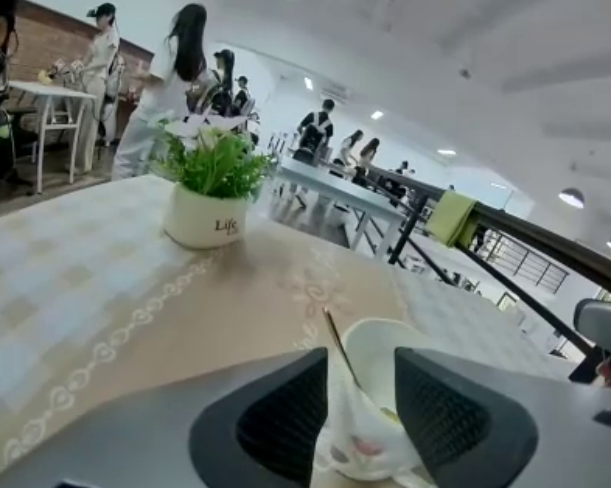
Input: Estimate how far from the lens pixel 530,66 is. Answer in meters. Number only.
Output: 1.77
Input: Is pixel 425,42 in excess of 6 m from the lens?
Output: No
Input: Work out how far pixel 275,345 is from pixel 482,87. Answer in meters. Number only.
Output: 4.81
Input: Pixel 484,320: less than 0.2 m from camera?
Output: No
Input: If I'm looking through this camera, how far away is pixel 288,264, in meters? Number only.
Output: 0.36
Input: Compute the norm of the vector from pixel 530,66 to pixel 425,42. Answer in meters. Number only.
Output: 1.73
